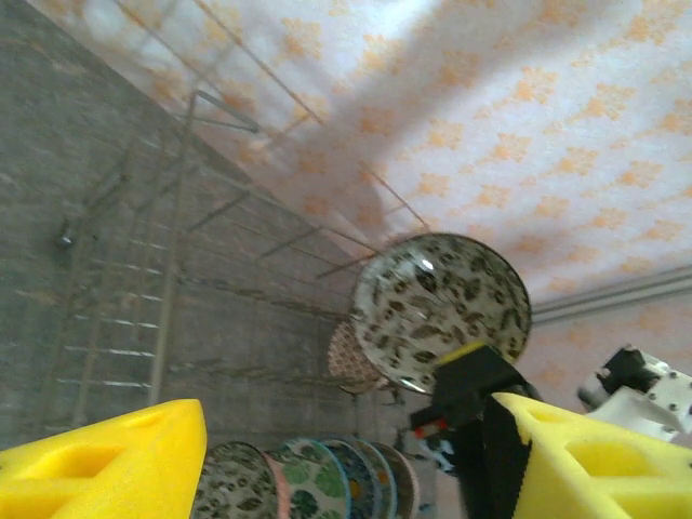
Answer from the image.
The leaf-patterned bowl at x=441, y=308 lies at roughly 32cm from the camera.
The z-distance from the camera to pixel x=389, y=285 is 32cm.
The distance separating pixel x=413, y=375 and the leaf-patterned bowl at x=441, y=308 is roughly 5cm.
Checking pixel x=567, y=435 against pixel x=145, y=376, the one with less depth is pixel x=567, y=435.
Measured in 3D, the distance from pixel x=79, y=32 to pixel x=575, y=463 is 66cm.
Straight-line distance, pixel x=389, y=285 to pixel x=145, y=376: 31cm.
From the viewpoint of this photo, pixel x=79, y=32 is 52cm away.
Along the camera's viewing axis, pixel x=575, y=463 is 6cm out.
